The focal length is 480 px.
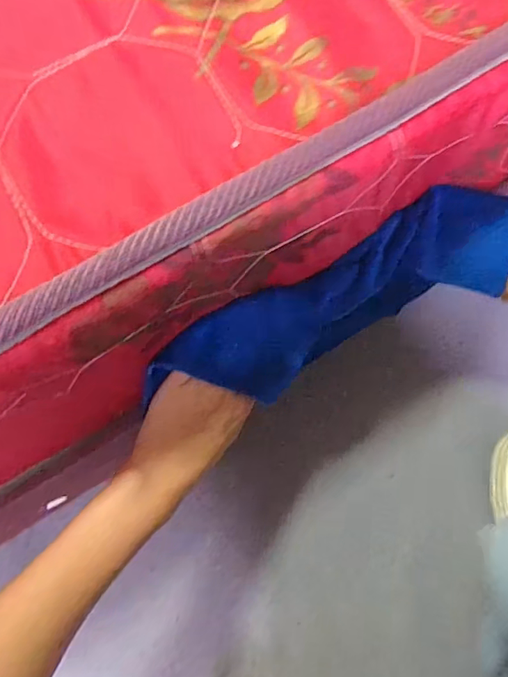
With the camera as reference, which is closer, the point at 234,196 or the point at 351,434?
the point at 234,196

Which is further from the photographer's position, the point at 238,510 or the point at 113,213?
the point at 238,510

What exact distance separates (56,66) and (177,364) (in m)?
0.21

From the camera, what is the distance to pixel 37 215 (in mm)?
278

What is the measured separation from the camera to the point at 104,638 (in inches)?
24.93

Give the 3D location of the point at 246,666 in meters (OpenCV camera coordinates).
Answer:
(-0.001, 0.371, 0.590)

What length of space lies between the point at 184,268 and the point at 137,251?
0.085 feet

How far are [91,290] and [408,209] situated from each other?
0.26 metres

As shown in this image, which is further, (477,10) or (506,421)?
(506,421)

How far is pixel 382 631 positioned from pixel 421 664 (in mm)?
54

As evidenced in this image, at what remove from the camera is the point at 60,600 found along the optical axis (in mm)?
367

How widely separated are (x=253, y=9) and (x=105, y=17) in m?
0.09

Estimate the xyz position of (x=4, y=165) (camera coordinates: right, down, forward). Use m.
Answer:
(-0.135, -0.098, 0.288)

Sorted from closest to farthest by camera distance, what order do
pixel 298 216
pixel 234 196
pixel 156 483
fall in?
1. pixel 234 196
2. pixel 298 216
3. pixel 156 483

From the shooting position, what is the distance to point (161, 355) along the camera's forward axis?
0.38 m

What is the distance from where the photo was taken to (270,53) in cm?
28.0

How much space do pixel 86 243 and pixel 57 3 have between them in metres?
0.16

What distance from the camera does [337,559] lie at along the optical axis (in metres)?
0.59

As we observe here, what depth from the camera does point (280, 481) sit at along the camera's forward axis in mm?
611

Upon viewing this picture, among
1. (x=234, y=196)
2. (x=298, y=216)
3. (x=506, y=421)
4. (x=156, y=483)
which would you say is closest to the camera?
(x=234, y=196)

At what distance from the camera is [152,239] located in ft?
0.84

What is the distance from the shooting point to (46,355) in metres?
0.27

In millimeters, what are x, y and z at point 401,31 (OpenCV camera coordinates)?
(90, -190, 270)
